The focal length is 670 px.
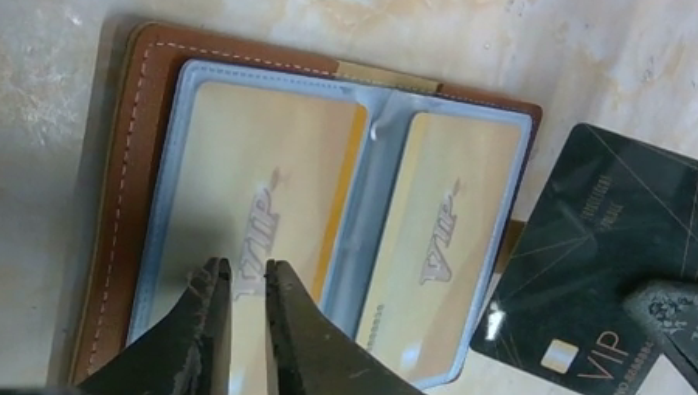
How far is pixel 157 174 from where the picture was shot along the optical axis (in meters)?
0.132

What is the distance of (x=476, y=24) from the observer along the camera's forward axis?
208 millimetres

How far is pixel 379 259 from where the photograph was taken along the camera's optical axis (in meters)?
0.188

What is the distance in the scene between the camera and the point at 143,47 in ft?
0.402

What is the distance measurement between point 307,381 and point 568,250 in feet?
0.532

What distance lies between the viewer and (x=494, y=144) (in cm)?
21.0

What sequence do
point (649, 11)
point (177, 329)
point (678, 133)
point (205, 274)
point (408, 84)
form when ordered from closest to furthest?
point (177, 329)
point (205, 274)
point (408, 84)
point (649, 11)
point (678, 133)

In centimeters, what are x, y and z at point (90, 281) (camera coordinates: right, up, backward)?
(-5.4, -1.8, -13.3)

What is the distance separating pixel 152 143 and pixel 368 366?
0.065m

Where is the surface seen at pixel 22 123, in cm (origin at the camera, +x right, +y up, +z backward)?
(-6.0, 1.4, -11.5)

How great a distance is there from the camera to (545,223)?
0.738 feet

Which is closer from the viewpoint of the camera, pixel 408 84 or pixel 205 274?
pixel 205 274

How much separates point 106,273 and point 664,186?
0.166 meters

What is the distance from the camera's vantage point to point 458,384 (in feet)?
0.902

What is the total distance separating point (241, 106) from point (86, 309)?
5.4cm

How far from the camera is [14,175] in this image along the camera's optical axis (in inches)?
4.61

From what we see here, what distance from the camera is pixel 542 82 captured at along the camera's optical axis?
0.248 m

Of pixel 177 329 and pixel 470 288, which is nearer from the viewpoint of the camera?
pixel 177 329

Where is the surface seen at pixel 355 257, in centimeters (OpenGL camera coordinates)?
(0.1, -1.6, -18.2)

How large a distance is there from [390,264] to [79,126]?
0.322ft

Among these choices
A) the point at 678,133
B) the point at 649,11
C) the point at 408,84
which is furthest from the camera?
the point at 678,133

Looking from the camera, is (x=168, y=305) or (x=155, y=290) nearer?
(x=168, y=305)

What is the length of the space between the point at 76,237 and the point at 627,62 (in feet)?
0.792
